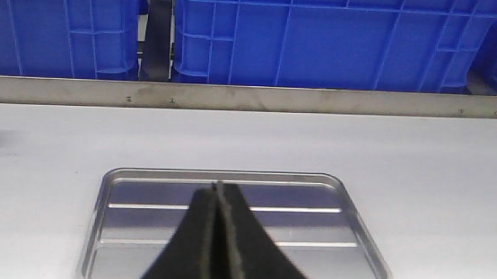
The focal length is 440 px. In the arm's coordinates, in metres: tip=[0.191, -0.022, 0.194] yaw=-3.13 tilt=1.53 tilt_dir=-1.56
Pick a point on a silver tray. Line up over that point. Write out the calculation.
Silver tray: pixel (306, 212)
Where the gripper would land: below the image
Offset right in the image ~ 0.092 m
Offset up in the image ~ 0.245 m
Image right, in the arm's axes = (cos(yaw), sin(yaw)) = (cos(-3.13), sin(-3.13)) = (-1.000, -0.012)
Image up, in the arm's axes = (-sin(yaw), cos(yaw)) = (0.012, -1.000)
Move = offset right * image right + offset up * image up = 0.092 * (-1.000, -0.012) + 0.245 * (0.012, -1.000) = (-0.089, -0.246) m
New position = tip + move = (0.191, -0.022) + (-0.089, -0.246) = (0.102, -0.268) m
Length of the move = sqrt((-0.089)**2 + (-0.246)**2) = 0.262 m
Lined up before moving (within 0.02 m)? 0.262 >= 0.02, so no
